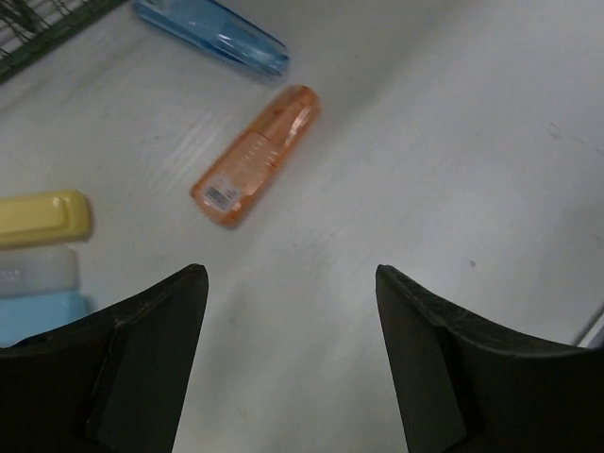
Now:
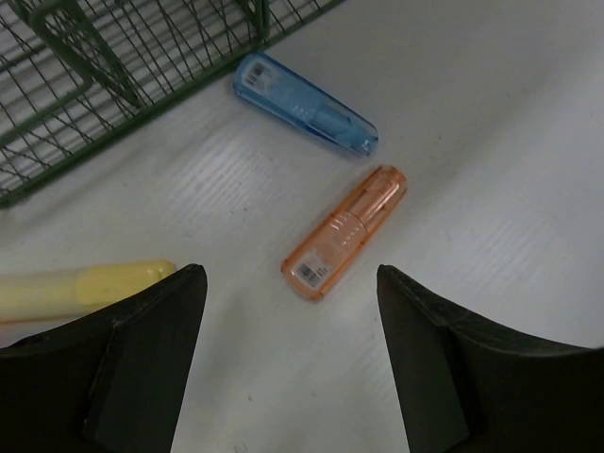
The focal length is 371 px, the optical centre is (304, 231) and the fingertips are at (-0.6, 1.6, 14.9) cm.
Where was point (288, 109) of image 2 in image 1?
[192, 30]
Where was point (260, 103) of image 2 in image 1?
[164, 24]
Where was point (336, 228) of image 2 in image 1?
[246, 151]
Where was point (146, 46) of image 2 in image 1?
out of view
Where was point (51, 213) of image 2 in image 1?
out of view
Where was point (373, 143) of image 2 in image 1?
[284, 63]
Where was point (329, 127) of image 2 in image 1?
[237, 47]
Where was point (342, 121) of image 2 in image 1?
[249, 40]
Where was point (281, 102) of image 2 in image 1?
[184, 21]
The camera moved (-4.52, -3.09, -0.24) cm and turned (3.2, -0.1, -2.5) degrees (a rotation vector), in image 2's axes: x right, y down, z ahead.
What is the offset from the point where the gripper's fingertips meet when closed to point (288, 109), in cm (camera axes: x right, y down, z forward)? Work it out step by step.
Match in image 1: (192, 30)
Lens distortion: small
With the camera's turn undone = (192, 30) rotated by (-3.2, 0.1, 2.5) degrees = (204, 52)
Shift in x = 204 − 288 = -84 px
Pixels from centre = 204 − 304 = -100 px
Depth = (focal length × move right − pixels from centre × move ahead) / shift = (371 × (-4.52) − (-100) × (-0.24)) / (-84) = (-1676.92 − 24) / (-84) = -1700.92 / (-84) = 20.2 cm
Right of the camera = (x − centre x) × depth / focal length = (288 − 304) × 20.2 / 371 = -0.9 cm
Down from the camera = (y − centre y) × depth / focal length = (109 − 231) × 20.2 / 371 = -6.6 cm
Offset = (right, down, depth) − fingertips = (-0.9, -6.6, 20.2) − (-0.6, 1.6, 14.9) = (-0.3, -8.2, 5.3) cm
If I closed now, would that point be between the fingertips? no
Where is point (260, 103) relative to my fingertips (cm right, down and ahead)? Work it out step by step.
Match in image 1: (164, 24)
Lens distortion: small
With the camera's turn undone = (164, 24) rotated by (-3.2, 0.1, 2.5) degrees = (177, 45)
Shift in x = 177 − 260 = -83 px
Pixels from centre = 177 − 304 = -127 px
Depth = (focal length × move right − pixels from centre × move ahead) / shift = (371 × (-4.52) − (-127) × (-0.24)) / (-83) = (-1676.92 − 30.48) / (-83) = -1707.4 / (-83) = 20.6 cm
Right of the camera = (x − centre x) × depth / focal length = (260 − 304) × 20.6 / 371 = -2.4 cm
Down from the camera = (y − centre y) × depth / focal length = (103 − 231) × 20.6 / 371 = -7.1 cm
Offset = (right, down, depth) − fingertips = (-2.4, -7.1, 20.6) − (-0.6, 1.6, 14.9) = (-1.8, -8.7, 5.7) cm
If I closed now, would that point be between the fingertips? no
